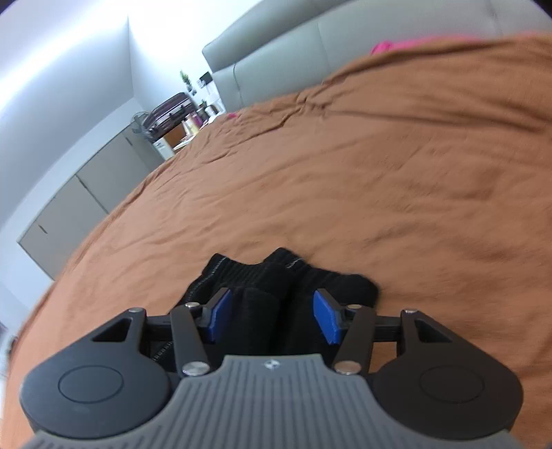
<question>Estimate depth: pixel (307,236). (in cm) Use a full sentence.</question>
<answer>The camera is separated from pixel (307,236) by 23.1 centimetres.</answer>
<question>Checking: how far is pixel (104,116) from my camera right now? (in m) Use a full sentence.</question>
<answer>The camera is separated from pixel (104,116) by 2.526 metres.</answer>
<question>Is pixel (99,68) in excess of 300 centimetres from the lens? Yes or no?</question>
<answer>no</answer>
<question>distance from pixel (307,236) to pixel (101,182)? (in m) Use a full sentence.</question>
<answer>Measured point to point, pixel (307,236) and pixel (101,182) are 3.354 metres apart.</answer>
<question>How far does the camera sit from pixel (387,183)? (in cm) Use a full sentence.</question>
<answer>From the viewpoint of this photo, pixel (387,183) is 22.4 centimetres away.</answer>
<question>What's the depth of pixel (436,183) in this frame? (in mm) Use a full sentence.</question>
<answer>The camera sees pixel (436,183) at a depth of 192 millimetres.</answer>
